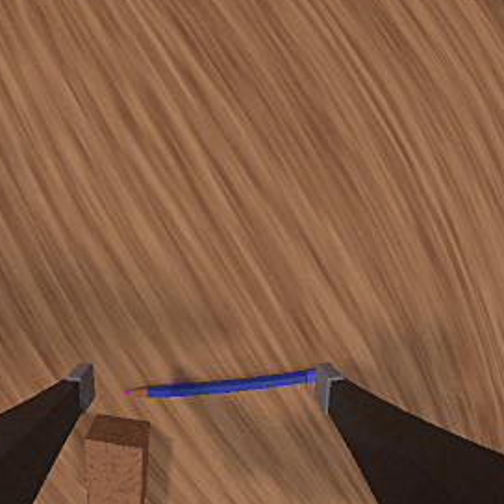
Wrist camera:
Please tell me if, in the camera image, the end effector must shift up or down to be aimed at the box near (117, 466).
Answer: Down.
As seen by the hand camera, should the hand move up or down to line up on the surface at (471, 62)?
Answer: Up.
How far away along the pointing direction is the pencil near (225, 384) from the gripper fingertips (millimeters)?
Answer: 63 millimeters.
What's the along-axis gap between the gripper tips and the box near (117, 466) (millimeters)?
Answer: 42 millimeters.
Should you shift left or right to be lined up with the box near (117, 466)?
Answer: Left.
